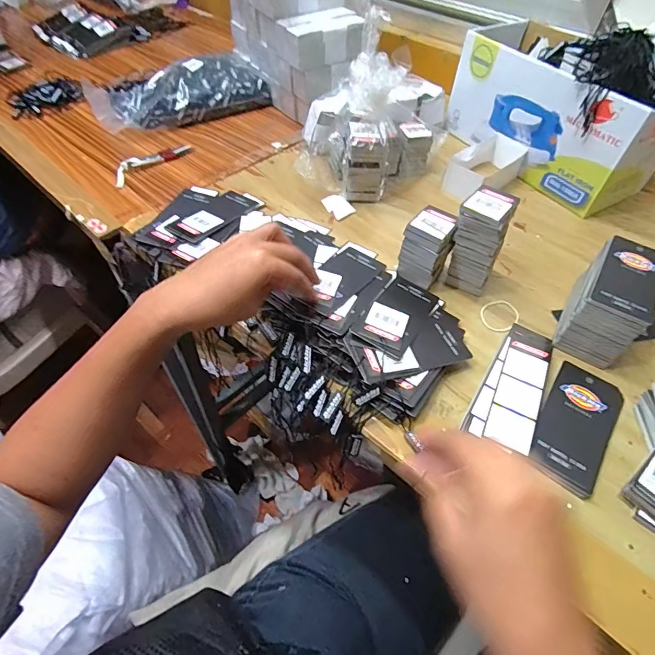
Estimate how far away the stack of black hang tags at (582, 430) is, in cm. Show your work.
Edge pixels: (593, 374), (556, 481)
True span ~ 9.2 cm
Span in the image = sqrt((593 - 556)**2 + (481 - 374)**2) = 113 px
Focal length ~ 410 px
Distance = focal length * true span / span in the image = 410 * 9.2 / 113 = 33.4 cm
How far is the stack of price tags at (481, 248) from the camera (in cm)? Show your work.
Edge pixels: (496, 190), (457, 289)
True span ~ 10.6 cm
Span in the image = sqrt((496 - 457)**2 + (289 - 190)**2) = 106 px
Distance = focal length * true span / span in the image = 410 * 10.6 / 106 = 41.0 cm
